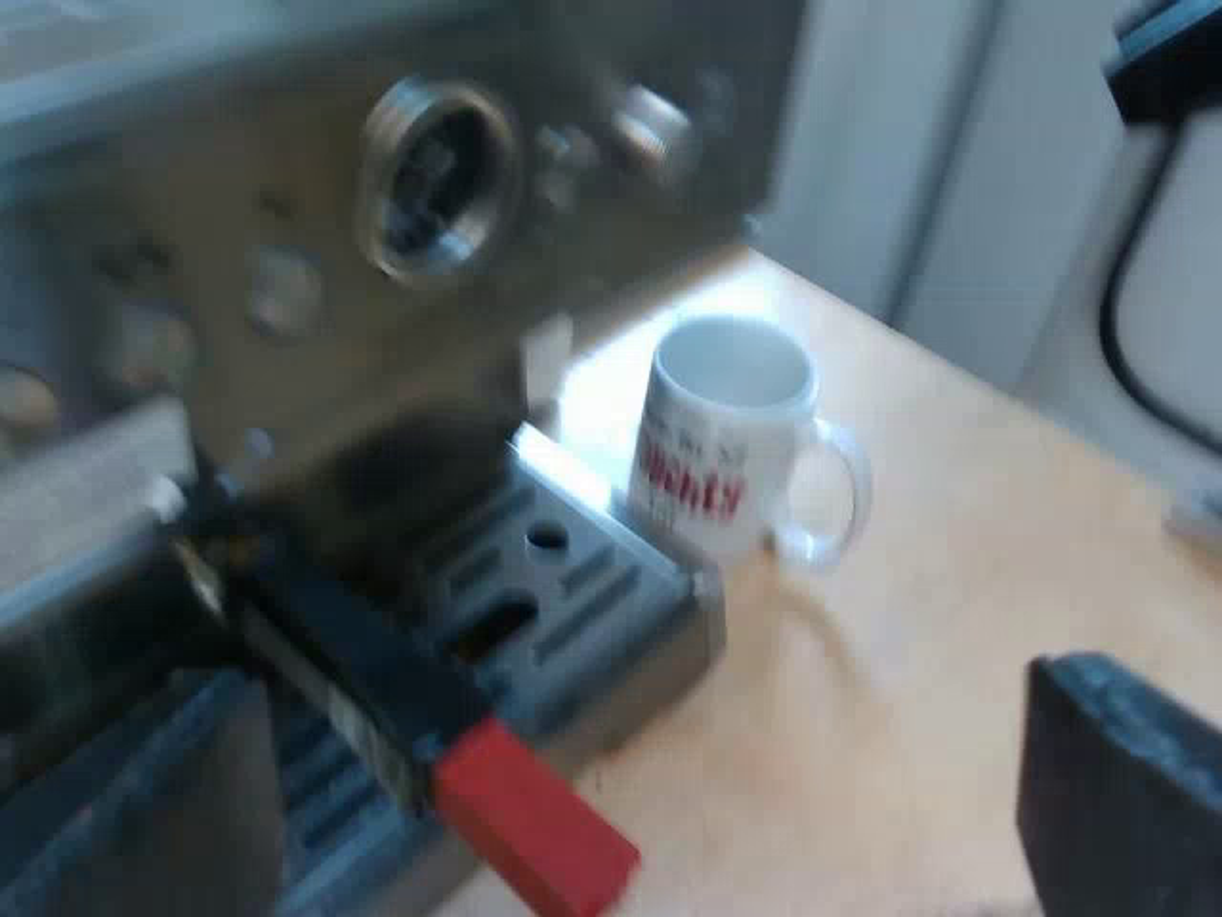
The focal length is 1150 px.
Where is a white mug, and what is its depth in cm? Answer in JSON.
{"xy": [728, 425], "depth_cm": 51.7}
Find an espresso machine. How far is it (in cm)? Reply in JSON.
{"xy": [308, 228], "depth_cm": 23.6}
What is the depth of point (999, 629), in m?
0.578
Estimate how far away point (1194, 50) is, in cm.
33.5
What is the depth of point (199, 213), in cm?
21.4
